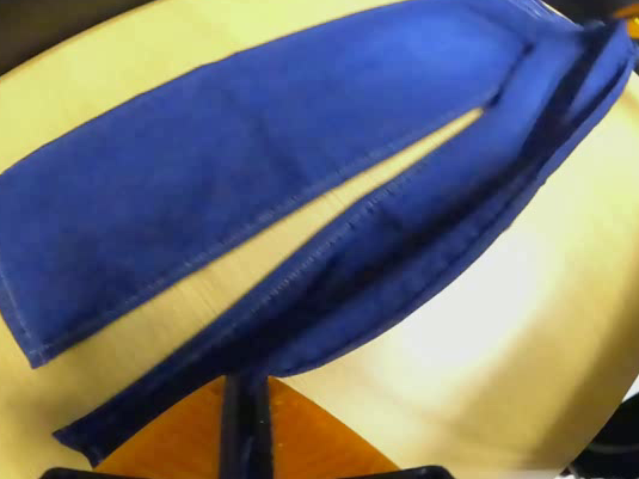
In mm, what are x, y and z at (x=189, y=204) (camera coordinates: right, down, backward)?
(-95, -28, -266)

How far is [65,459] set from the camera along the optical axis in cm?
18.1

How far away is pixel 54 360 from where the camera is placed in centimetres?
20.9

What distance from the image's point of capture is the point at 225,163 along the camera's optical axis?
0.931 ft

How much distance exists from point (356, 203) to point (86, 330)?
0.725 ft

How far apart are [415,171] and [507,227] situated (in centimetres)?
9.4

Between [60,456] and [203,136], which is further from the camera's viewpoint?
[203,136]

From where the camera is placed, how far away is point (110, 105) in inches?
11.83

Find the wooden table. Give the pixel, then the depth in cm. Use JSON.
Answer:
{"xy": [536, 336], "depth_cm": 26.0}

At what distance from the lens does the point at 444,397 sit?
0.236 meters

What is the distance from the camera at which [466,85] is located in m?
0.354

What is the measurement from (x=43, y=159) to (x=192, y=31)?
236 millimetres

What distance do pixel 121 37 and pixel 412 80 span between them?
332 millimetres

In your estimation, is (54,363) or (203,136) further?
(203,136)

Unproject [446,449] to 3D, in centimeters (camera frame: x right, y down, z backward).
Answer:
(9.6, 16.6, -22.1)

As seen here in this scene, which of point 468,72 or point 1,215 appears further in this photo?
point 468,72

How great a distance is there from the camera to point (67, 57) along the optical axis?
0.319 m

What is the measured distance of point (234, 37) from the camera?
1.172 ft
